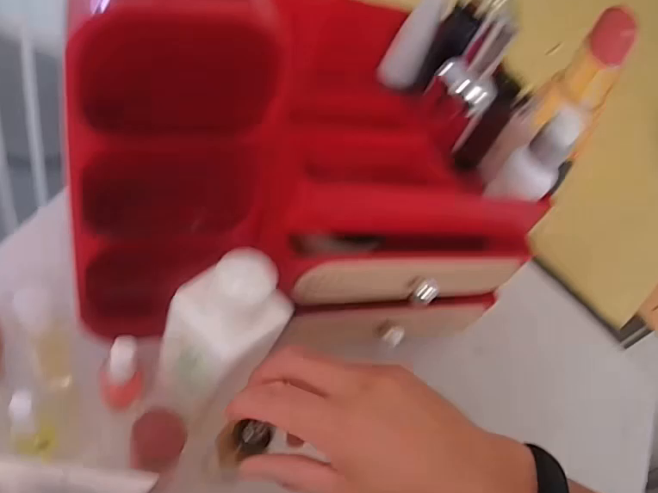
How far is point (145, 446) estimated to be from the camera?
0.262 meters

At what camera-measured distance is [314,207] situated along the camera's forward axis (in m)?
0.338

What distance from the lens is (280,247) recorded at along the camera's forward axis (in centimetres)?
32.8

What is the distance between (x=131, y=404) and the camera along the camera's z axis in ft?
1.138

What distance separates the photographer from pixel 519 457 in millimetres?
254

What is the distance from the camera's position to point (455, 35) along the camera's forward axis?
37.8 centimetres

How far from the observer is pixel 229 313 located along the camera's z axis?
26.0 centimetres

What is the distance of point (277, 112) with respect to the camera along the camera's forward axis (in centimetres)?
30.7

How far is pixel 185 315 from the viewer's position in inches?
10.57
